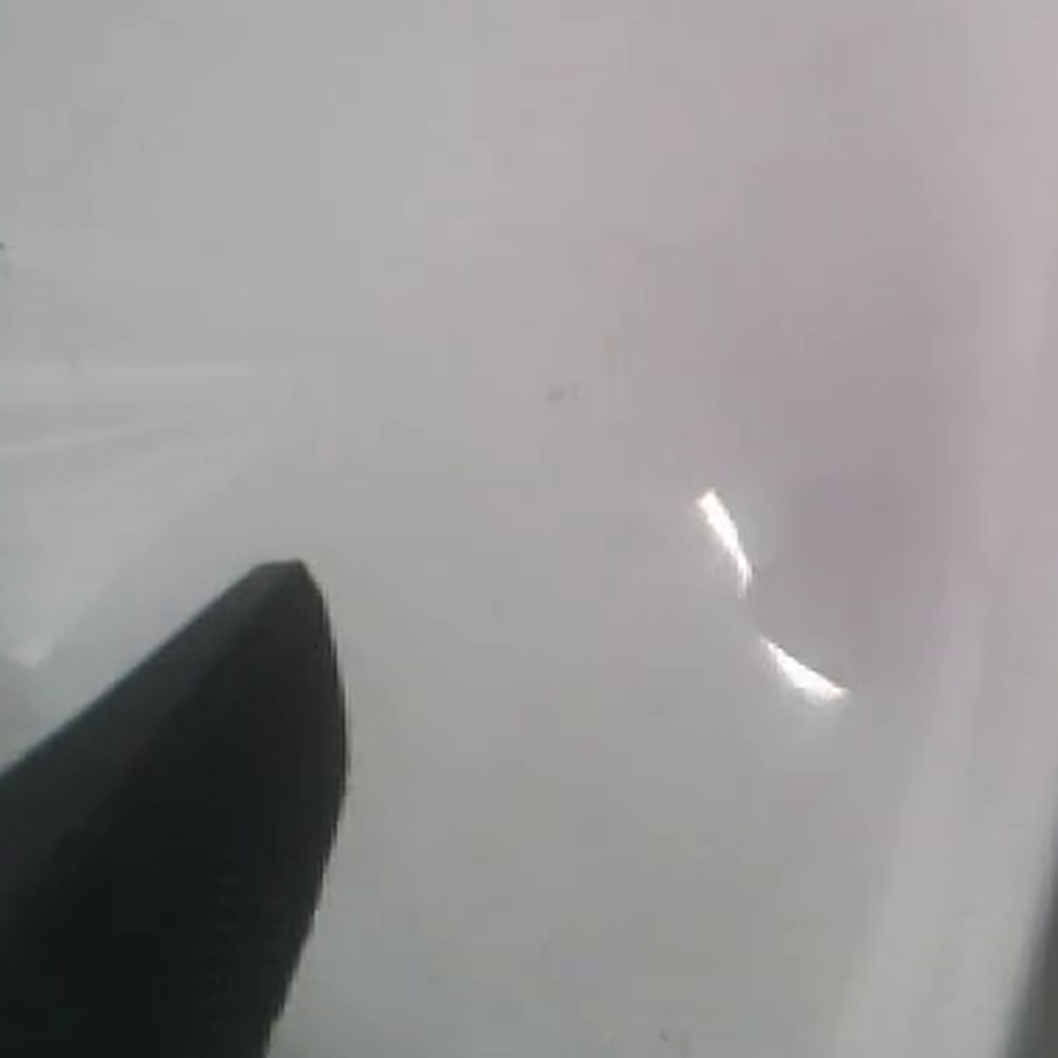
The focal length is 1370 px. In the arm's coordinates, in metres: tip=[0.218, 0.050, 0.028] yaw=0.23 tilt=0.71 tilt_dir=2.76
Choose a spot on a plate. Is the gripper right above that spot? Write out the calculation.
Plate: pixel (586, 310)
Spot straight below the gripper: (813, 680)
Error right in the image ~ -0.030 m
Error up in the image ~ 0.039 m
Image right, in the arm's axes = (cos(yaw), sin(yaw)) = (cos(0.23), sin(0.23)) = (0.974, 0.228)
Image up, in the arm's axes = (-sin(yaw), cos(yaw)) = (-0.228, 0.974)
Move = error right * image right + error up * image up = -0.030 * (0.974, 0.228) + 0.039 * (-0.228, 0.974) = (-0.038, 0.031) m
Goal = tip + move = (0.218, 0.050) + (-0.038, 0.031) = (0.180, 0.081) m
Length of the move = sqrt((-0.038)**2 + 0.031**2) = 0.049 m
Lined up (within 0.02 m)? 0.049 >= 0.02, so no
